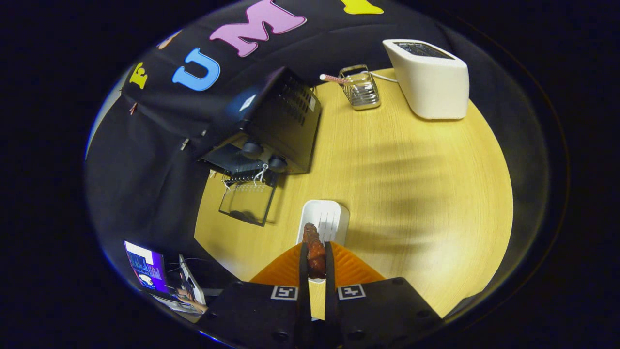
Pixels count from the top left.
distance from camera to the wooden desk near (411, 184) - 8.9 inches
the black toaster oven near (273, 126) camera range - 10.1 inches
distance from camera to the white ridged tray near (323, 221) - 10.1 inches
